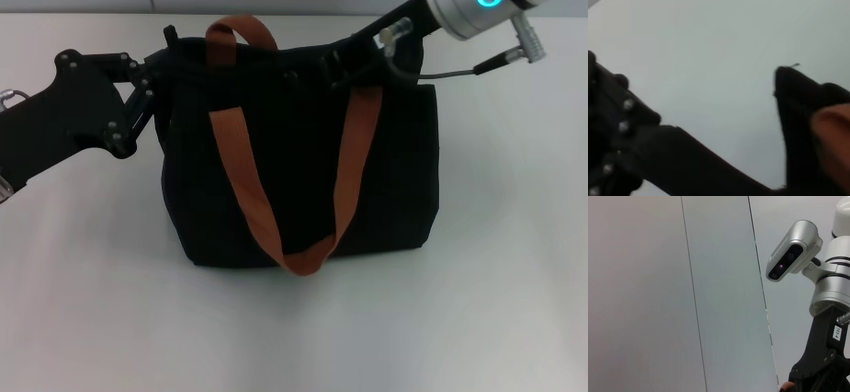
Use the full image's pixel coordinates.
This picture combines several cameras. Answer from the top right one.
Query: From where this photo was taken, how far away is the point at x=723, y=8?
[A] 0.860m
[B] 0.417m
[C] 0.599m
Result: C
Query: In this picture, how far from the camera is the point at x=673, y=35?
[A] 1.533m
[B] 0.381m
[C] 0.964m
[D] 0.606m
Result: D
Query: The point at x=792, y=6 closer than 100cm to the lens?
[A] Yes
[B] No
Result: A
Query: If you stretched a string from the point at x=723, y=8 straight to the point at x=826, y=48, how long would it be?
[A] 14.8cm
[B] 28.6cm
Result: A
